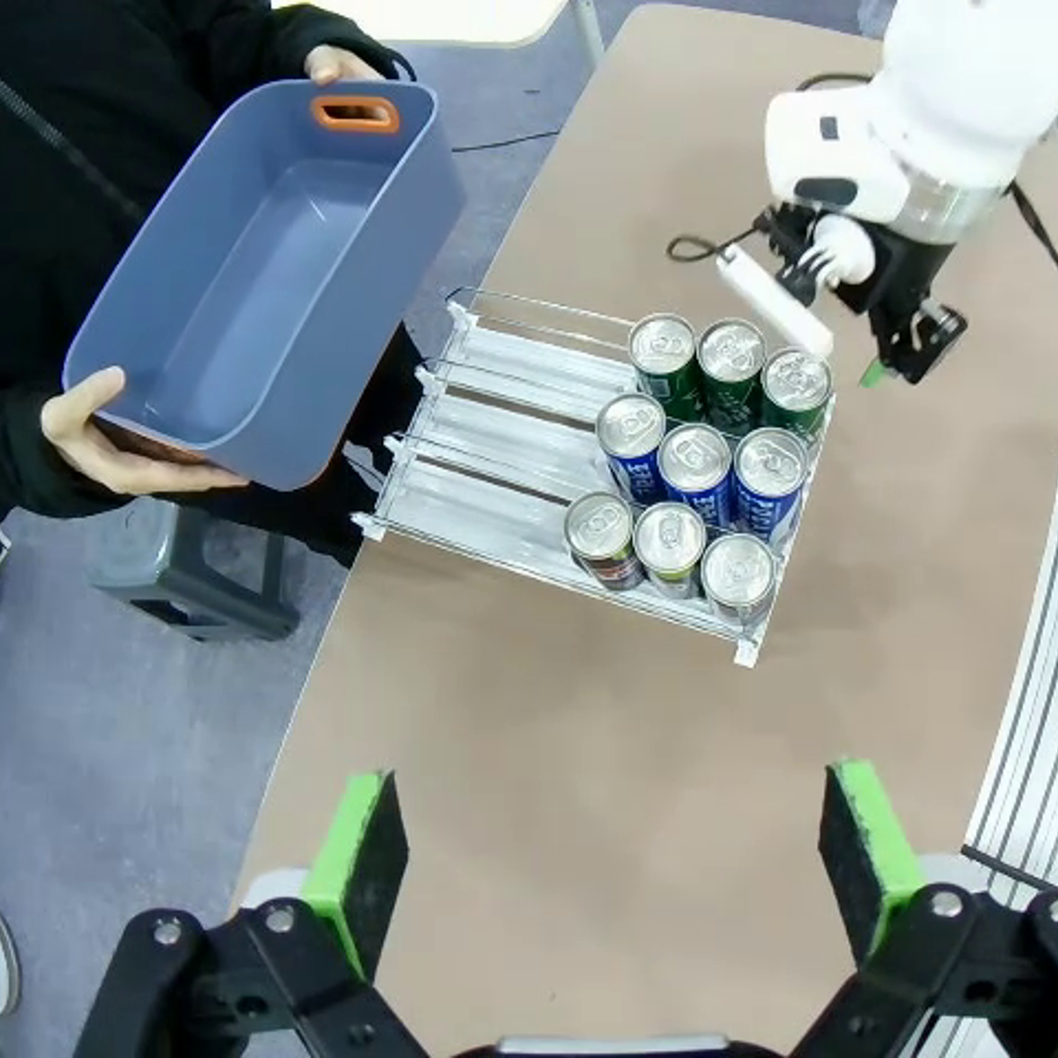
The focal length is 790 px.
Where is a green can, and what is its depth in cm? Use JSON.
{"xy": [730, 347], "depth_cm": 56.9}
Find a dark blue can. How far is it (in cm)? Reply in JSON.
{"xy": [695, 461], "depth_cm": 55.0}
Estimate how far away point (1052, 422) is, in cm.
65.7
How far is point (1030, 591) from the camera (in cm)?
62.3
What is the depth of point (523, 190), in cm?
192.8
